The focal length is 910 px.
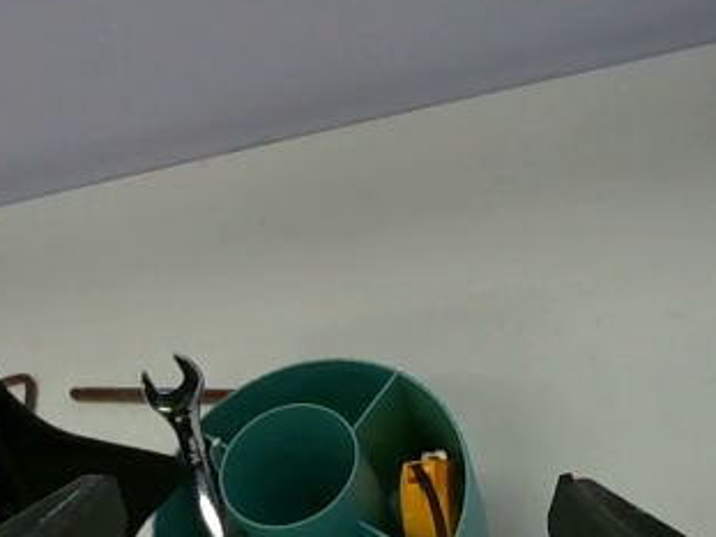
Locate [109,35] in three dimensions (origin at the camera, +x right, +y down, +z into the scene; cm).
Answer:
(-18.5, -17.1, 68.8)

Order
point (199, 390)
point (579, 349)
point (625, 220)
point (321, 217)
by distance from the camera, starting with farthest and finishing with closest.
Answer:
point (321, 217) > point (625, 220) > point (579, 349) > point (199, 390)

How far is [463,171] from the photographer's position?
651 mm

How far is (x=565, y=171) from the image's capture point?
624 mm

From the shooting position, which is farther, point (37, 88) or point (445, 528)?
point (37, 88)

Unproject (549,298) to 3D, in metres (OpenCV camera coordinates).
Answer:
(0.115, 0.019, 0.553)

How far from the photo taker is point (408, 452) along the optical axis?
1.458 feet

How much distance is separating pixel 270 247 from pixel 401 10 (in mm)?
196

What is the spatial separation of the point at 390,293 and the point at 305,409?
0.677 ft

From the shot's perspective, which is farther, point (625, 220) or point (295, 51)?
point (295, 51)

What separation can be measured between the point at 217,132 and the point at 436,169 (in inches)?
7.73

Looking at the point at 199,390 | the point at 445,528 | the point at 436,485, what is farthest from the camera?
the point at 199,390

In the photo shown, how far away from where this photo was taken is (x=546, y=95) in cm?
68.4

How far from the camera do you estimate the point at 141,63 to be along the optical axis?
70.4cm

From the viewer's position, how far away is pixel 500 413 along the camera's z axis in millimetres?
506

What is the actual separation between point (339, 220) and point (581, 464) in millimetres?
260

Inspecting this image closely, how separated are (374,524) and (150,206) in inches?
16.00

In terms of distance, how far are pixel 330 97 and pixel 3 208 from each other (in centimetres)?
29.5

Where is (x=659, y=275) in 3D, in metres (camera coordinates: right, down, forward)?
(0.178, 0.005, 0.544)

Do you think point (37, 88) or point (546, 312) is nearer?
point (546, 312)

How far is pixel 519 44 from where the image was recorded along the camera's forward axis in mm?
699

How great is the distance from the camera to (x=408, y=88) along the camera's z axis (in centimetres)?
72.5

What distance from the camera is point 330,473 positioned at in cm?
42.2
